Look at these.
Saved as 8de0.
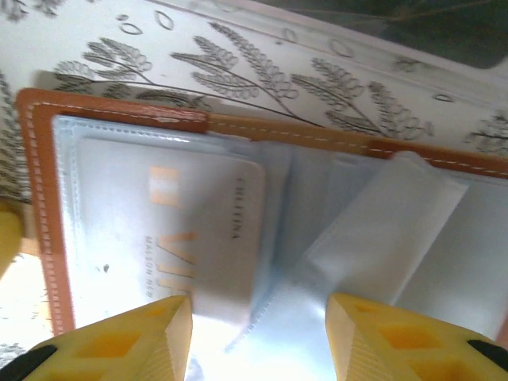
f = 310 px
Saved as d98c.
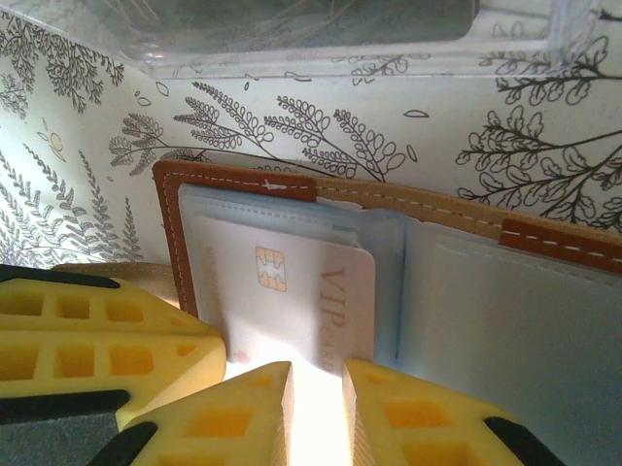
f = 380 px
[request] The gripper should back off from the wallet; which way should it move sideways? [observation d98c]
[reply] left
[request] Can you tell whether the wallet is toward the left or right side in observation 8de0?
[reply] left
